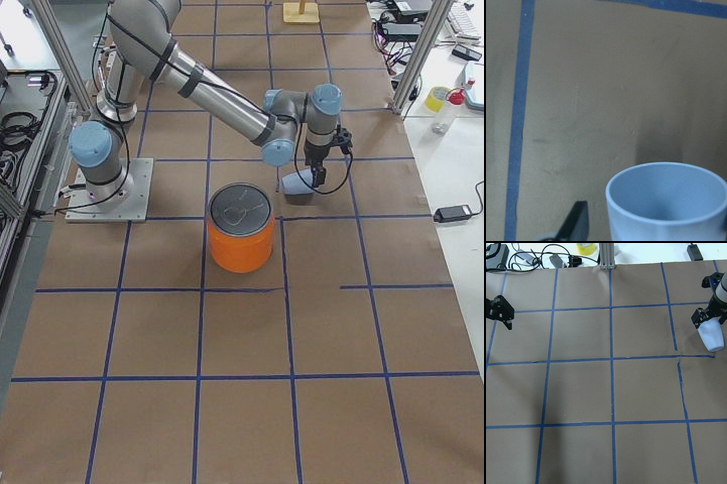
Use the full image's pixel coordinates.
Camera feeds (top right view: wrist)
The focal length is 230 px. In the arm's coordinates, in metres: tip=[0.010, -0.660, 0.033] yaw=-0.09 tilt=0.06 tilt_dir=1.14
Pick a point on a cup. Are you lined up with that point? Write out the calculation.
Cup: at (668, 200)
Going straight down, the gripper lands at: (657, 205)
Offset right in the picture ≈ 0.010 m
Offset up in the picture ≈ -0.004 m
Picture right, in the arm's axes = (cos(yaw), sin(yaw)) = (cos(-0.09), sin(-0.09)) = (0.996, -0.090)
Picture up, in the arm's axes = (-sin(yaw), cos(yaw)) = (0.090, 0.996)
Move = offset right * picture right + offset up * picture up = 0.010 * (0.996, -0.090) + (-0.004) * (0.090, 0.996) = (0.010, -0.005) m
Goal = tip + move = (0.010, -0.660) + (0.010, -0.005) = (0.020, -0.665) m
Distance to move = sqrt(0.010^2 + (-0.005)^2) = 0.011 m
Lined up (within 0.02 m)? 0.011 < 0.02, so yes
